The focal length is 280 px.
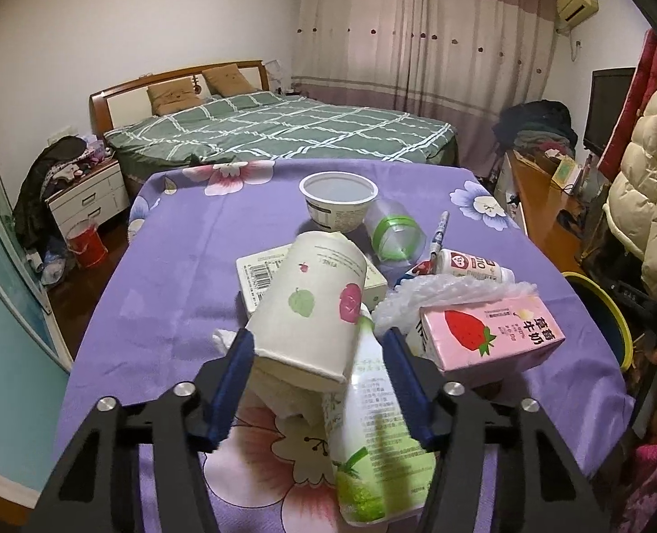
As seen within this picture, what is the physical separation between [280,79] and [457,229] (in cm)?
338.0

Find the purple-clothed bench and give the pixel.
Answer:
(173, 286)

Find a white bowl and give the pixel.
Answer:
(339, 201)

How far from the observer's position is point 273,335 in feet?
0.412

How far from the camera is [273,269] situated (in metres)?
0.237

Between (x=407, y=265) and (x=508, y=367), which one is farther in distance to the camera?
(x=407, y=265)

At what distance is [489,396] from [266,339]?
18.5 cm

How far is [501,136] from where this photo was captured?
5.924ft

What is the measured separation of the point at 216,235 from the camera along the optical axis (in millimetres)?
325

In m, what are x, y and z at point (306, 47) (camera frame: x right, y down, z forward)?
(-0.234, -2.696, 2.624)

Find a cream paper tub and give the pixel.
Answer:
(312, 304)

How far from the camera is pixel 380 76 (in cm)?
251.3

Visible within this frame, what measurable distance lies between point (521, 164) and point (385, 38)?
2.088 metres

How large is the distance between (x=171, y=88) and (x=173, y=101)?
5.58 inches

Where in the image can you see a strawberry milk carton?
[489, 336]

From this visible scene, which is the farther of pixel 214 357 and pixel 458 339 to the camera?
pixel 214 357

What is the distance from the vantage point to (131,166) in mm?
1342

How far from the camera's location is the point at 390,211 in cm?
29.1

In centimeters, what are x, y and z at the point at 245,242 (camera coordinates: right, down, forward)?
(-9.7, -2.8, 31.6)

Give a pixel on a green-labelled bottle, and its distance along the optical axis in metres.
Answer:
[371, 435], 0.119 metres

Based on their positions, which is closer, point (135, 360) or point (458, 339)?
point (458, 339)

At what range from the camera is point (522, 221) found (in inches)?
34.19
